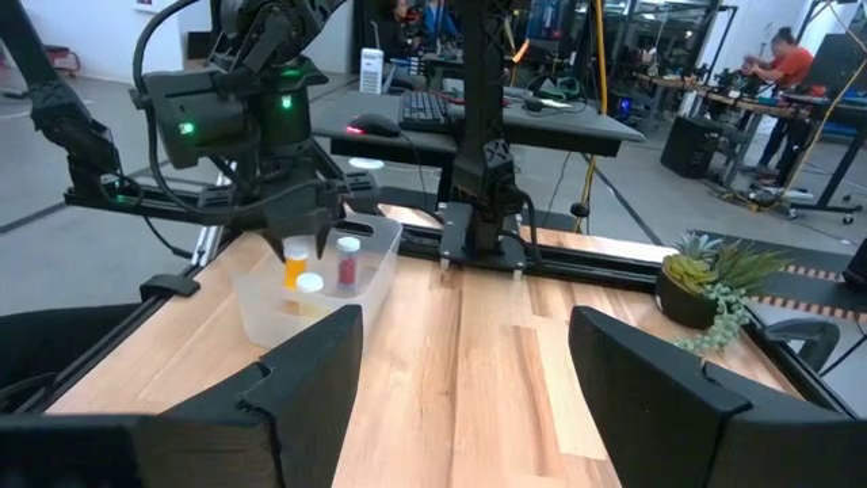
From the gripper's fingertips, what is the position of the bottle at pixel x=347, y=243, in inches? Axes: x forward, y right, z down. 16.5, -4.4, -0.9
